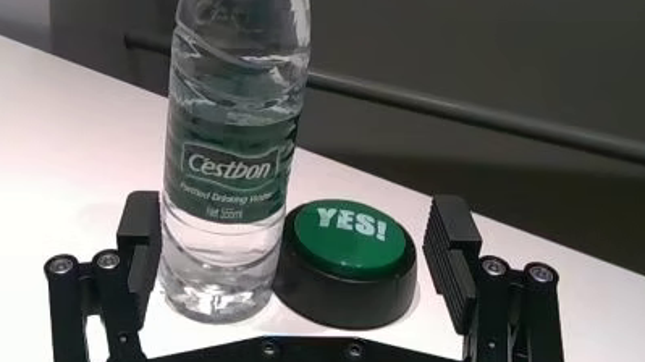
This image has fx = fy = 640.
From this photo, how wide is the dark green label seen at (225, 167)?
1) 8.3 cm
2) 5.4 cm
2) 5.4 cm

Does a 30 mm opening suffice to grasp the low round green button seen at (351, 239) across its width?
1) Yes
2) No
2) No

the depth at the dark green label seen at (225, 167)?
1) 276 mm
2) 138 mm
1) 276 mm

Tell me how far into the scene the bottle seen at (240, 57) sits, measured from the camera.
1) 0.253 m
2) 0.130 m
1) 0.253 m

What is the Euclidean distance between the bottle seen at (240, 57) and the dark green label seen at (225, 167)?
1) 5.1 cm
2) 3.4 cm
1) 5.1 cm

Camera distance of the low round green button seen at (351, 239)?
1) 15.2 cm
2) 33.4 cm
2) 33.4 cm

